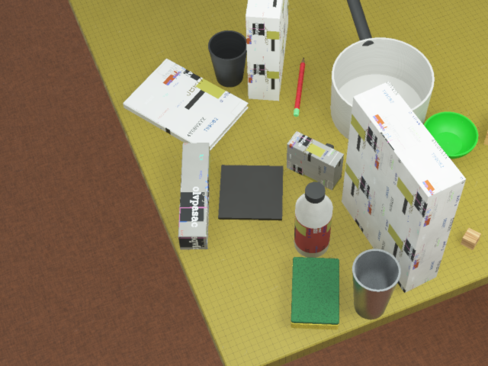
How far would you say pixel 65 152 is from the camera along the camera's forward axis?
2538 millimetres

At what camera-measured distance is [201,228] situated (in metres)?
1.51

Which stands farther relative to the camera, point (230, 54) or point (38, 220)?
point (38, 220)

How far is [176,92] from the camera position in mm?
1704

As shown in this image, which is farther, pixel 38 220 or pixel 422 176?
pixel 38 220

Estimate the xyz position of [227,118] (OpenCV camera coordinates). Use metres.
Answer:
(-0.028, -0.112, 1.669)

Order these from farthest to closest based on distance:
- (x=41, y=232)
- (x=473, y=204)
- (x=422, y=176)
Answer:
(x=41, y=232) > (x=473, y=204) > (x=422, y=176)

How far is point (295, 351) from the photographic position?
4.729 ft

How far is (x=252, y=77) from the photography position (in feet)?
5.44

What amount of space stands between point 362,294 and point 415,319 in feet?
2.95

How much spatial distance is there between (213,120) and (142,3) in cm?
32.5

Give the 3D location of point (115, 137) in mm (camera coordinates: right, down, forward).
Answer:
(-342, -121, 2562)

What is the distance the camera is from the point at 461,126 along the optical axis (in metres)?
1.64

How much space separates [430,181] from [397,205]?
0.11 metres

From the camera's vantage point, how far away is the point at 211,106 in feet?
5.53

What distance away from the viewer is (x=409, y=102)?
5.544 ft

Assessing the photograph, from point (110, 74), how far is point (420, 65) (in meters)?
0.55
